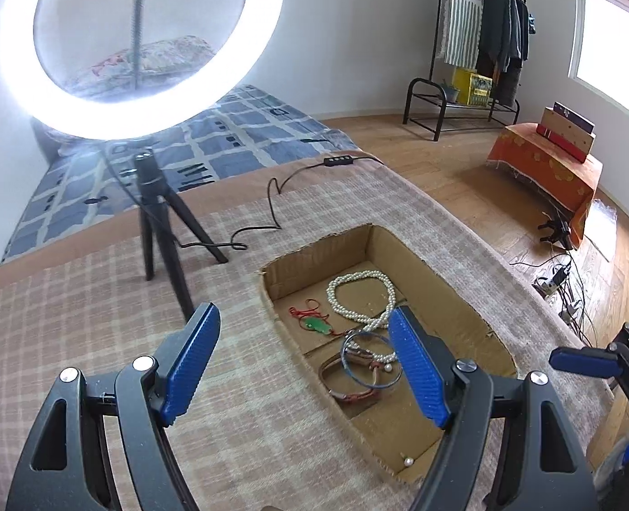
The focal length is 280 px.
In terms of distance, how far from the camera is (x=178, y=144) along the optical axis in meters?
0.71

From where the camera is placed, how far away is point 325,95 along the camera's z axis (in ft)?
5.31

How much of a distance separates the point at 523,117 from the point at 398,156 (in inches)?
81.52

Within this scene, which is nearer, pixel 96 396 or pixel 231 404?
pixel 96 396

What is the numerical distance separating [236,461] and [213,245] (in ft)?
0.87

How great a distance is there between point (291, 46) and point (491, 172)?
1417mm

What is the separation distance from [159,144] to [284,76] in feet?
3.49

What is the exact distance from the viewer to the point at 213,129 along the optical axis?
78.7 centimetres

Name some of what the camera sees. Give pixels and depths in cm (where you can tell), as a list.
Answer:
- open cardboard box (449, 285)
- white pearl necklace (361, 296)
- black tripod (165, 231): 25.2 cm
- brown-strap watch (345, 386): 26.1 cm
- blue bangle (368, 364)
- lit ring light (142, 41)

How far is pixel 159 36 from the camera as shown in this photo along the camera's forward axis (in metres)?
0.15

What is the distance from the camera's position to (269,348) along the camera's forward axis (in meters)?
0.29

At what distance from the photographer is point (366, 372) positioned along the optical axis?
270 millimetres

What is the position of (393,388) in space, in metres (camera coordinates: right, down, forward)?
(0.083, 0.139, 0.259)

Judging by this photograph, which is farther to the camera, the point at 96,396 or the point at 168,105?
the point at 168,105

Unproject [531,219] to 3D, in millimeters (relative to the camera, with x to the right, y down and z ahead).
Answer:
(1099, -155, 1081)

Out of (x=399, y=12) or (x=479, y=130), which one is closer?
(x=399, y=12)

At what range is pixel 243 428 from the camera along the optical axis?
22.7 cm

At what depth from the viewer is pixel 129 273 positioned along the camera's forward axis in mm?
348
